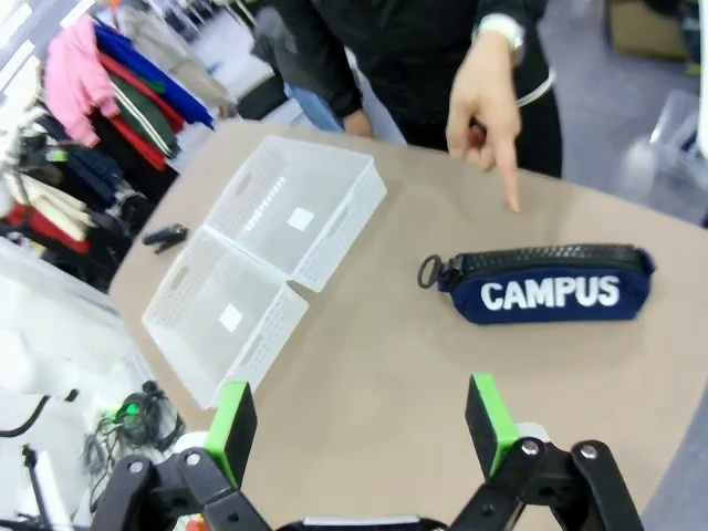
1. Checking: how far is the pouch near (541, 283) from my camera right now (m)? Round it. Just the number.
0.39
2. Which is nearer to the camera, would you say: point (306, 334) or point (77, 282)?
point (306, 334)
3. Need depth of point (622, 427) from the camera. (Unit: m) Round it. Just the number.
0.32
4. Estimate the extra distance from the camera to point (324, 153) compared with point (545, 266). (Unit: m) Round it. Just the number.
0.29
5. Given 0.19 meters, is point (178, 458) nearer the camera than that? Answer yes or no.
Yes
